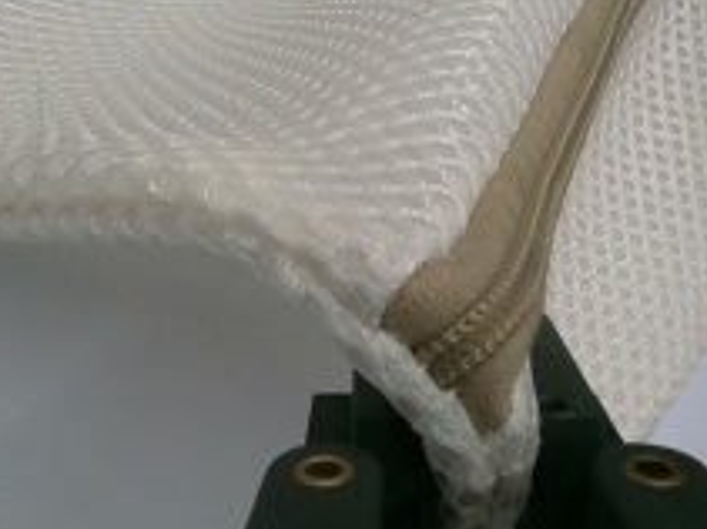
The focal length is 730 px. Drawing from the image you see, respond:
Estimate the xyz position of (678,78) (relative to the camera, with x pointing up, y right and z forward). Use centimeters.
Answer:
(3.9, 6.8, 15.3)

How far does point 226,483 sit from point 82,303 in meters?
0.045

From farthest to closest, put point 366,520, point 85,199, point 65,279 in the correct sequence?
point 65,279 → point 85,199 → point 366,520

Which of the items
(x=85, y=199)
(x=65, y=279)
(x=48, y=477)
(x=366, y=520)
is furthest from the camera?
(x=65, y=279)

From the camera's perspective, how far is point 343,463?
70 millimetres

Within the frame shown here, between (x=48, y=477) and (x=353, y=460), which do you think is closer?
(x=353, y=460)

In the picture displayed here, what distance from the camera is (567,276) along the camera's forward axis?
11.5 cm

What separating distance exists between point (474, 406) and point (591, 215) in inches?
2.48

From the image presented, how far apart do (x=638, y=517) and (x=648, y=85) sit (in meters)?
0.110

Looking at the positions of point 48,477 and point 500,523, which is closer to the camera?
point 500,523

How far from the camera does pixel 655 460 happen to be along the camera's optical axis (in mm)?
68

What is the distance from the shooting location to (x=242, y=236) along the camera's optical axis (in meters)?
0.077

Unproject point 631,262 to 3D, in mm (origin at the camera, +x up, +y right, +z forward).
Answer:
(0, 48, 126)

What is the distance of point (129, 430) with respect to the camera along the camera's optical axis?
0.128 metres

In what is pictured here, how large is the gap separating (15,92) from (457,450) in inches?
4.14

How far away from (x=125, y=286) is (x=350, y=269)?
3.16 inches

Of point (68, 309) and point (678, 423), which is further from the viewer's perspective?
point (678, 423)

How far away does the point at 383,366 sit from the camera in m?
0.073

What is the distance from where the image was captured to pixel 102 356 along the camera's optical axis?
134mm

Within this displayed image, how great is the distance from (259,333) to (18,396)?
0.044m

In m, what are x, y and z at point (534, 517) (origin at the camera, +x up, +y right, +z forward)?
(-0.026, 0.019, 0.073)

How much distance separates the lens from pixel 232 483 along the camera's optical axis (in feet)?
0.419

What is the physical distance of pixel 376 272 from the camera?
0.240 feet
